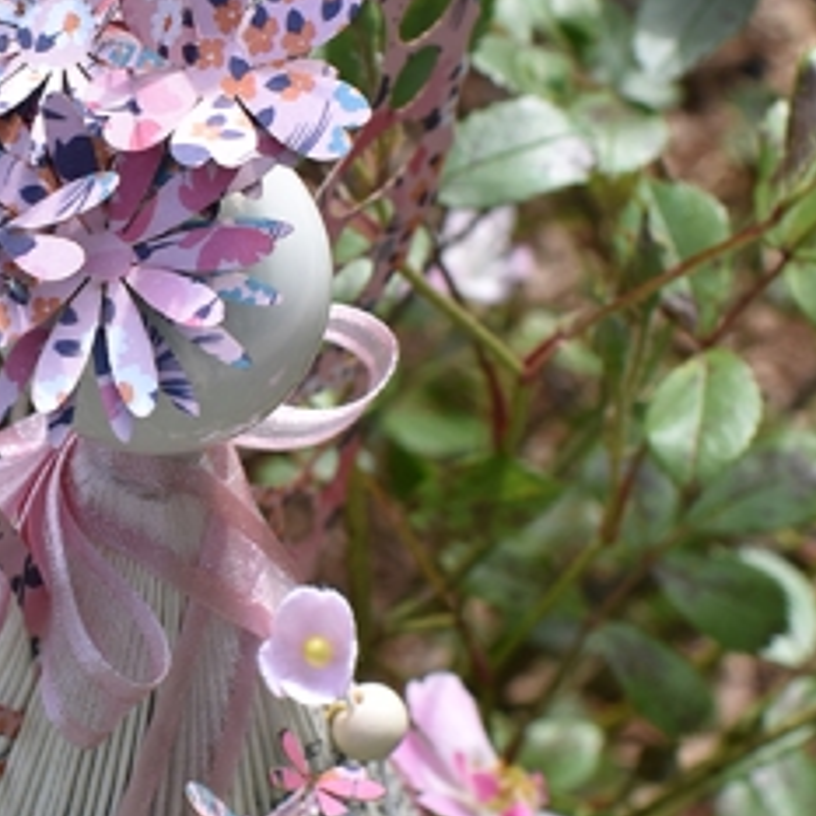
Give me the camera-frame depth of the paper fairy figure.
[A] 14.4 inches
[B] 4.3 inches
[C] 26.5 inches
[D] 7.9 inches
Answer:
[A] 14.4 inches
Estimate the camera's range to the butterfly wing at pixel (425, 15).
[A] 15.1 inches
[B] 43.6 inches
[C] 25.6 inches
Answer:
[A] 15.1 inches
